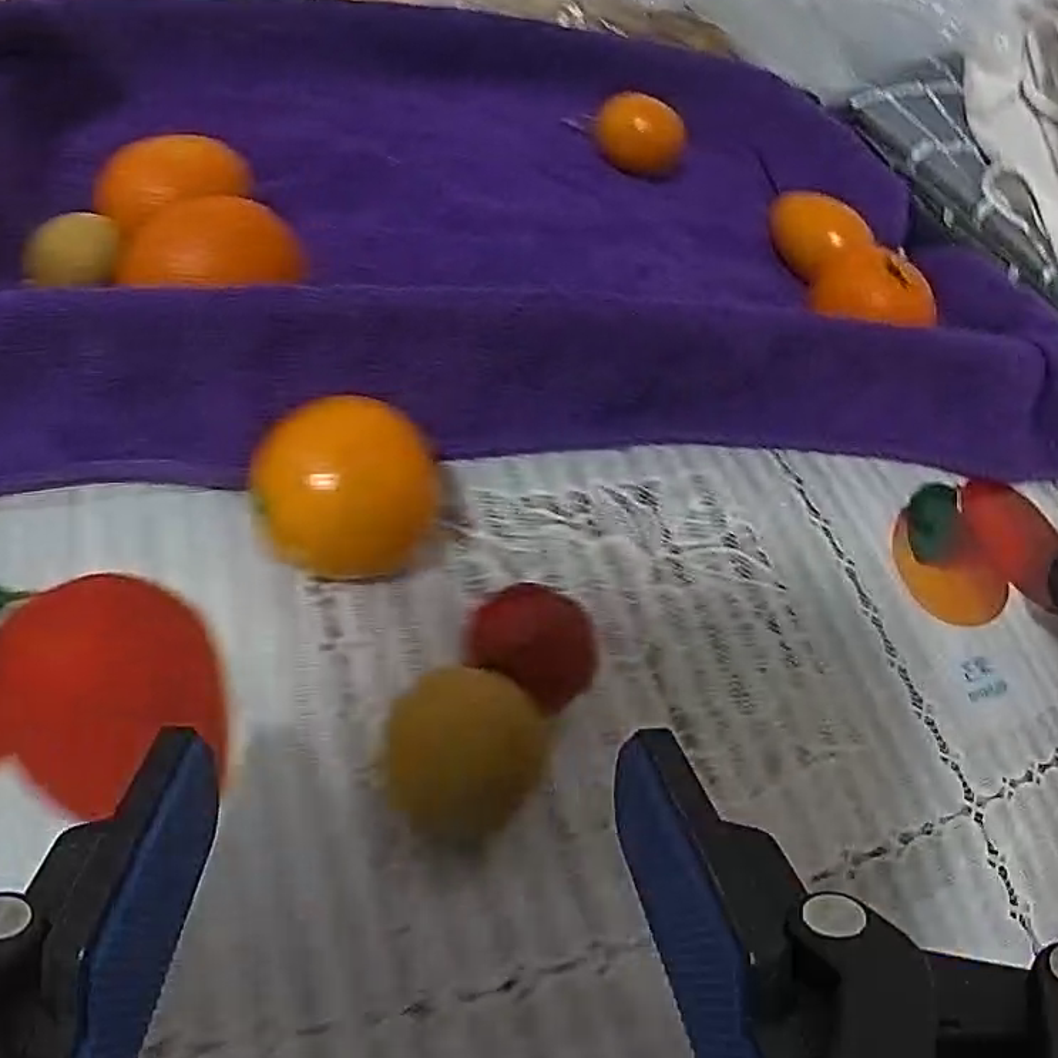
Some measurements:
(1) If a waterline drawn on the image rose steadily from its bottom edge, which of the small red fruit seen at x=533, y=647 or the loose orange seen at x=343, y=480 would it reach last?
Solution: the loose orange
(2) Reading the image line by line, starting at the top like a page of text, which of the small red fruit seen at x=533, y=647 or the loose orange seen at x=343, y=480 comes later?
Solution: the small red fruit
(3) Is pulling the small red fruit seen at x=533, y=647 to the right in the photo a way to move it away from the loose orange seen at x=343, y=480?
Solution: yes
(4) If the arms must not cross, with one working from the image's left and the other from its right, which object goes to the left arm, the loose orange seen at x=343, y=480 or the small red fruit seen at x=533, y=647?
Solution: the loose orange
